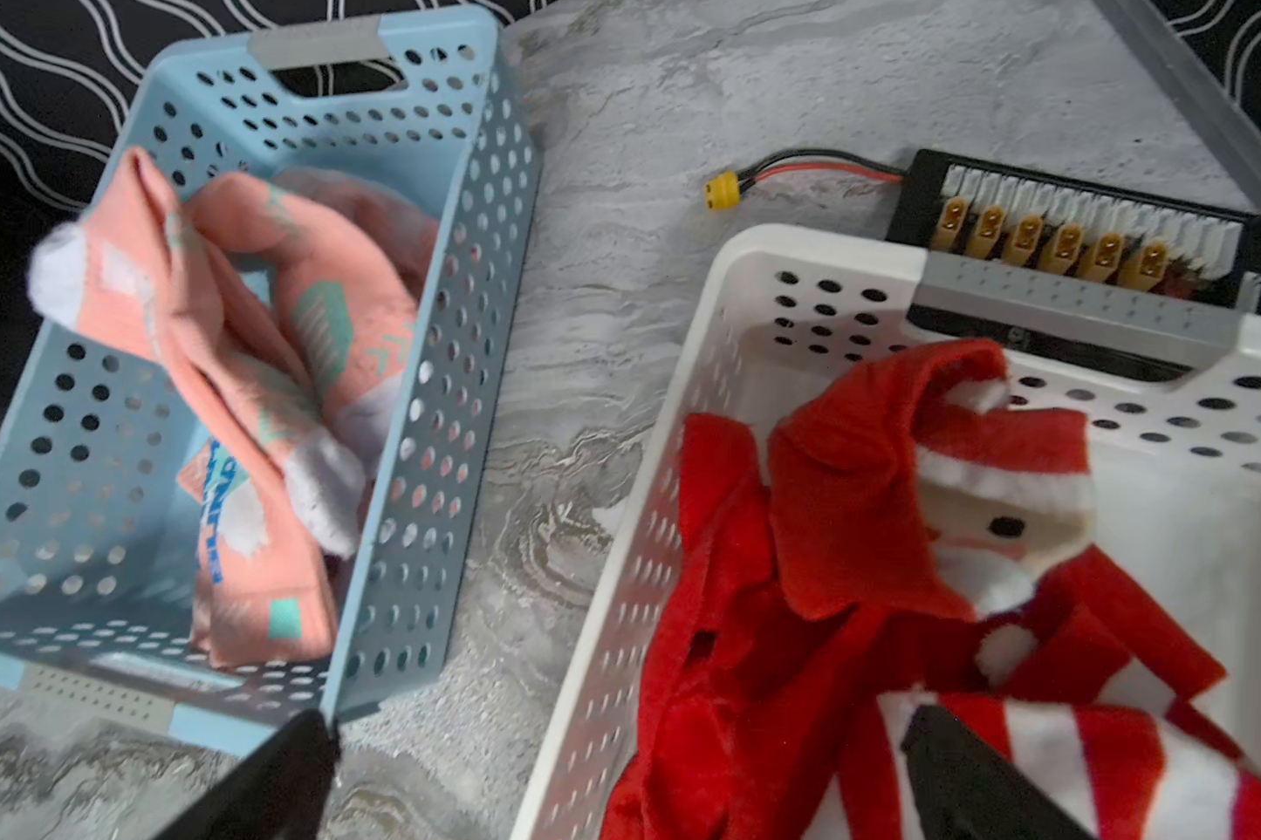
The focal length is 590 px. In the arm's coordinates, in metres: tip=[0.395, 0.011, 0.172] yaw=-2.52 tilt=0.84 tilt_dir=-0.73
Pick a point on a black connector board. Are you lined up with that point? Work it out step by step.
Black connector board: pixel (1102, 234)
Where the gripper would land if lowered straight down: (696, 697)
Error right in the image: about 0.161 m
Error up in the image: about 0.158 m
Image right, in the arm's axes = (cos(yaw), sin(yaw)) = (cos(-2.52), sin(-2.52)) = (-0.813, -0.582)
Image up, in the arm's axes = (-sin(yaw), cos(yaw)) = (0.582, -0.813)
Move = error right * image right + error up * image up = 0.161 * (-0.813, -0.582) + 0.158 * (0.582, -0.813) = (-0.039, -0.222) m
Goal = tip + move = (0.395, 0.011) + (-0.039, -0.222) = (0.356, -0.211) m
Length of the move = sqrt((-0.039)^2 + (-0.222)^2) = 0.225 m
Lined up (within 0.02 m)? 0.225 >= 0.02, so no
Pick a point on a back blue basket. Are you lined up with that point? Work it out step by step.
Back blue basket: pixel (448, 352)
Where the gripper would land if lowered straight down: (696, 697)
Error right in the image: about -0.108 m
Error up in the image: about 0.123 m
Image right, in the arm's axes = (cos(yaw), sin(yaw)) = (cos(-2.52), sin(-2.52)) = (-0.813, -0.582)
Image up, in the arm's axes = (-sin(yaw), cos(yaw)) = (0.582, -0.813)
Move = error right * image right + error up * image up = -0.108 * (-0.813, -0.582) + 0.123 * (0.582, -0.813) = (0.159, -0.037) m
Goal = tip + move = (0.395, 0.011) + (0.159, -0.037) = (0.554, -0.026) m
Length of the move = sqrt(0.159^2 + (-0.037)^2) = 0.163 m
Lined up (within 0.02 m)? 0.163 >= 0.02, so no
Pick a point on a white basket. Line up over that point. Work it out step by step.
White basket: pixel (723, 303)
Where the gripper would land if lowered straight down: (696, 697)
Error right in the image: about 0.013 m
Error up in the image: about 0.119 m
Image right, in the arm's axes = (cos(yaw), sin(yaw)) = (cos(-2.52), sin(-2.52)) = (-0.813, -0.582)
Image up, in the arm's axes = (-sin(yaw), cos(yaw)) = (0.582, -0.813)
Move = error right * image right + error up * image up = 0.013 * (-0.813, -0.582) + 0.119 * (0.582, -0.813) = (0.059, -0.104) m
Goal = tip + move = (0.395, 0.011) + (0.059, -0.104) = (0.454, -0.093) m
Length of the move = sqrt(0.059^2 + (-0.104)^2) = 0.120 m
Already lined up (within 0.02 m)? 0.120 >= 0.02, so no
